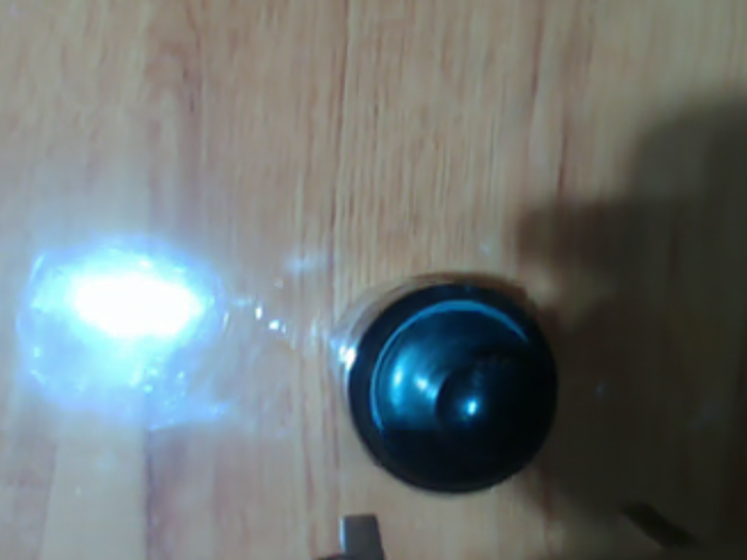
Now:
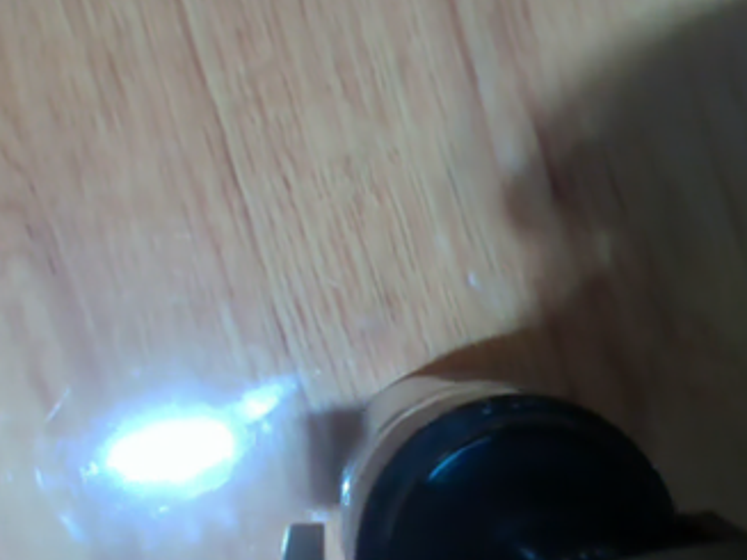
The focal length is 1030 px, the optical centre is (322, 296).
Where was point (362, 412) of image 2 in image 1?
[368, 289]
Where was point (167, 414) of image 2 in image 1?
[234, 239]
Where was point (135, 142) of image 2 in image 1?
[282, 40]
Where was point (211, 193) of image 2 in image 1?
[321, 96]
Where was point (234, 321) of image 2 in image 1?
[304, 192]
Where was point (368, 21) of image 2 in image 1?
[477, 18]
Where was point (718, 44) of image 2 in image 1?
[711, 129]
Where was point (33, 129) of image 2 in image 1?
[214, 2]
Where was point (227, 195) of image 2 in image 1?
[332, 102]
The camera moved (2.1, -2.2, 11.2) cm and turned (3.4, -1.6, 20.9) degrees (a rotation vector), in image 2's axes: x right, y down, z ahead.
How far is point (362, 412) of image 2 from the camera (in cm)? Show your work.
Match in image 1: (368, 289)
Lens distortion: small
Corrected for the turn = (368, 289) rotated by (-3.4, 1.6, -20.9) degrees = (402, 328)
Disparity in y = 328 − 412 = -84 px
Pixels from centre = 328 − 296 = 32 px
Depth = (focal length × move down − pixels from centre × move ahead) ÷ disparity = (1030 × (-2.2) − 32 × 11.2) ÷ (-84) = (-2266 − 358.4) ÷ (-84) = -2624.4 ÷ (-84) = 31.2 cm
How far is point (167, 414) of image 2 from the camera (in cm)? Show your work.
Match in image 1: (234, 239)
Lens distortion: small
Corrected for the turn = (234, 239) rotated by (-3.4, 1.6, -20.9) degrees = (259, 329)
Disparity in x = 259 − 167 = 92 px
Pixels from centre = 259 − 322 = -63 px
Depth = (focal length × move right − pixels from centre × move ahead) ÷ disparity = (1030 × 2.1 − (-63) × 11.2) ÷ 92 = (2163 − (-705.6)) ÷ 92 = 2868.6 ÷ 92 = 31.2 cm
